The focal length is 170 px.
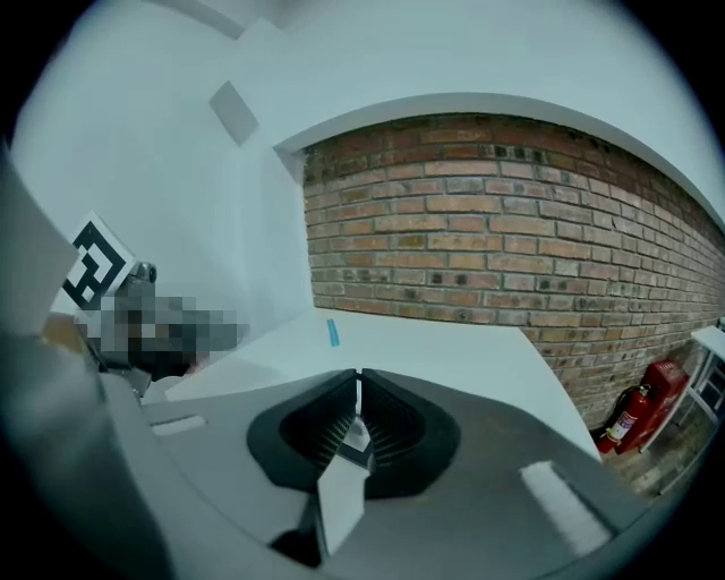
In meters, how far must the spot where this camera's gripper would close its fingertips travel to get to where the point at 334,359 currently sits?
0.309

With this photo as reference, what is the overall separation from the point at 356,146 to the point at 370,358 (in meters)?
0.693

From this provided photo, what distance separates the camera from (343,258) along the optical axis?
63.6 centimetres

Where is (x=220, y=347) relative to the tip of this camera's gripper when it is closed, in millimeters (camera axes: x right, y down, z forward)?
(-122, 3, 19)

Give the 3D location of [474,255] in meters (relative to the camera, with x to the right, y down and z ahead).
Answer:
(0.350, -0.095, 0.462)

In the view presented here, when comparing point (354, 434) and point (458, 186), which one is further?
point (458, 186)

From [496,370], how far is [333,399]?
0.391 metres

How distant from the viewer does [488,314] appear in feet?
1.561

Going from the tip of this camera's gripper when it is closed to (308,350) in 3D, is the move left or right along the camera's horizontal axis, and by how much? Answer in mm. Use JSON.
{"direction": "left", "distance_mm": 132}

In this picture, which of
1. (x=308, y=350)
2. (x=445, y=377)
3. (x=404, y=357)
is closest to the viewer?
(x=445, y=377)

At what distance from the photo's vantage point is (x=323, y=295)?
71.0 centimetres

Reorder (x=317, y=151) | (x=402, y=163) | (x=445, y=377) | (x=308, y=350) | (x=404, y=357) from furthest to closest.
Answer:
(x=317, y=151), (x=402, y=163), (x=308, y=350), (x=404, y=357), (x=445, y=377)

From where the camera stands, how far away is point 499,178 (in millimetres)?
377

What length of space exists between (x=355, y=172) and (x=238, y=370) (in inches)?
27.63

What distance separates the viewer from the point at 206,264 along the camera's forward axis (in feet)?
1.340

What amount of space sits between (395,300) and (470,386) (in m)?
0.368

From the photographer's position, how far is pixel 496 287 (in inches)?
17.77

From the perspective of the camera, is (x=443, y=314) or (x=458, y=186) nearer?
(x=458, y=186)

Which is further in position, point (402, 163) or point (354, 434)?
point (402, 163)

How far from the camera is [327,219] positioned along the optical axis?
626mm

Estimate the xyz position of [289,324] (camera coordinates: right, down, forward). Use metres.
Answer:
(-0.257, 0.138, 0.576)

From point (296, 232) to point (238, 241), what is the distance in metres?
0.230

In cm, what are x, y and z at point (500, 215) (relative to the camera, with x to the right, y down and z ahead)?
(42.0, -21.3, 40.5)

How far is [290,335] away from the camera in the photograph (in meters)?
0.499

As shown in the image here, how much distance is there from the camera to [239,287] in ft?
1.498

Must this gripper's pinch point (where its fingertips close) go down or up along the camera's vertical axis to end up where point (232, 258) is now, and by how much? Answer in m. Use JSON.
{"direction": "up", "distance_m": 0.137}

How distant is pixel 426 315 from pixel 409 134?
2.038ft
